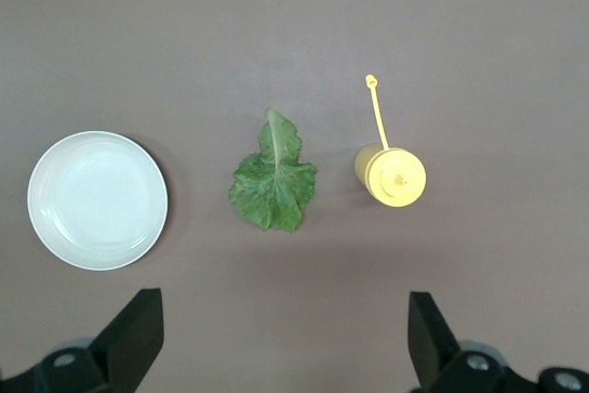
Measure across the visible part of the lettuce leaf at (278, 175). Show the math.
Real size ≈ 14.1 cm
Endpoints: (253, 223), (299, 137)
Size in pixels = √((299 − 253)² + (223 − 137)²) = 98 px
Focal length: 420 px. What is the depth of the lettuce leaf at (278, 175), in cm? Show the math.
Depth = focal length × real size ÷ size in pixels = 420 × 14.1 ÷ 98 = 60.4 cm
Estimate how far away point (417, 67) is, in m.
0.604
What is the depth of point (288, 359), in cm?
62.4
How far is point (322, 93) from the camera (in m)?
0.606
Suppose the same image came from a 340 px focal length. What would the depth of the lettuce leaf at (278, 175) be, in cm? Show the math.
Depth = focal length × real size ÷ size in pixels = 340 × 14.1 ÷ 98 = 48.9 cm
